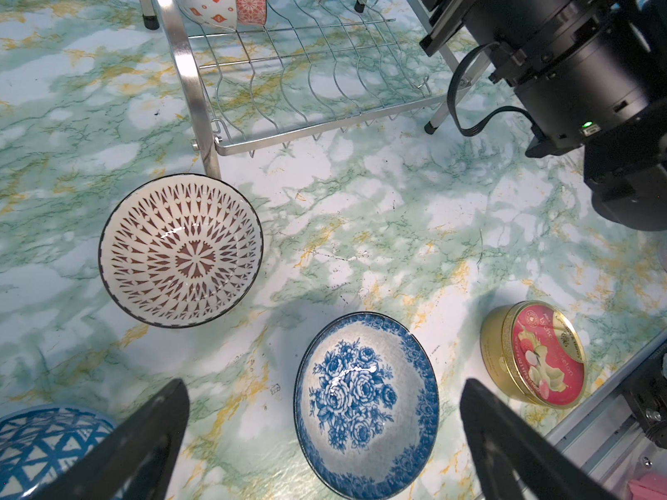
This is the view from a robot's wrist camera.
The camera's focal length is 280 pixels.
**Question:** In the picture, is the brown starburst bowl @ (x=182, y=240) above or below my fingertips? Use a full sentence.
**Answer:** In the picture, the brown starburst bowl @ (x=182, y=240) is above the fingertips.

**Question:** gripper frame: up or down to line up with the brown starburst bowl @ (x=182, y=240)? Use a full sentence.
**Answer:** For pointing at the brown starburst bowl @ (x=182, y=240), the required vertical shift in the gripper's frame is down.

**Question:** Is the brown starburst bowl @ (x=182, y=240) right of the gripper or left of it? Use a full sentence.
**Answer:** To center on the brown starburst bowl @ (x=182, y=240), the arm must translate left.

